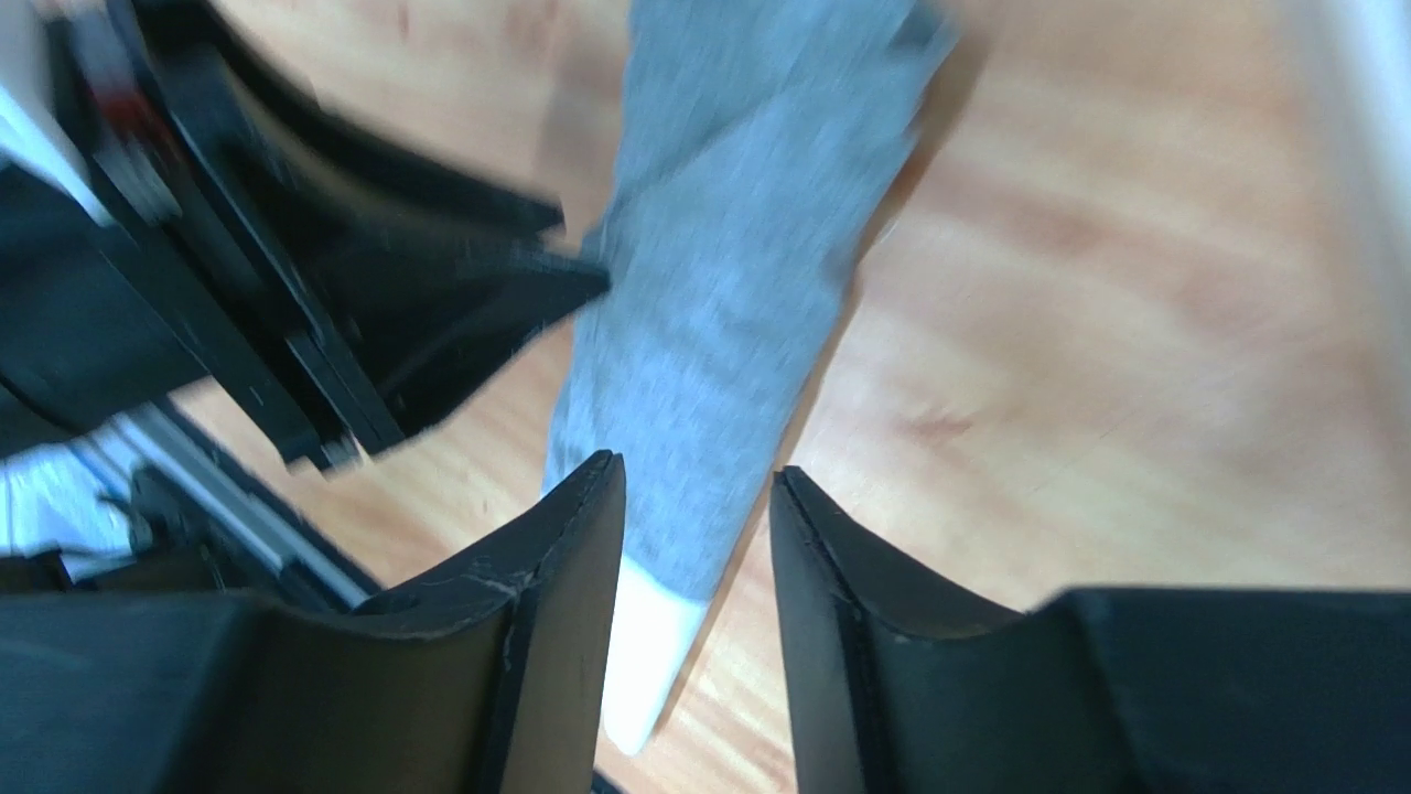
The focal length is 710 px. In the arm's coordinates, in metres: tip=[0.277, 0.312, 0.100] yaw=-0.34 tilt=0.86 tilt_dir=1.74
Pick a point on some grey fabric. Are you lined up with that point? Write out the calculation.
Grey fabric: pixel (776, 84)
Spot straight below the gripper: (833, 409)
Error right in the picture ~ -0.015 m
Error up in the picture ~ 0.097 m
Picture right, in the arm's axes = (cos(yaw), sin(yaw)) = (cos(-0.34), sin(-0.34)) = (0.943, -0.333)
Picture up, in the arm's axes = (-sin(yaw), cos(yaw)) = (0.333, 0.943)
Move = error right * picture right + error up * picture up = -0.015 * (0.943, -0.333) + 0.097 * (0.333, 0.943) = (0.018, 0.096) m
Target = tip + move = (0.277, 0.312) + (0.018, 0.096) = (0.295, 0.408) m
Length of the move = sqrt(0.018**2 + 0.096**2) = 0.098 m
Lined up (within 0.02 m)? 0.098 >= 0.02, so no
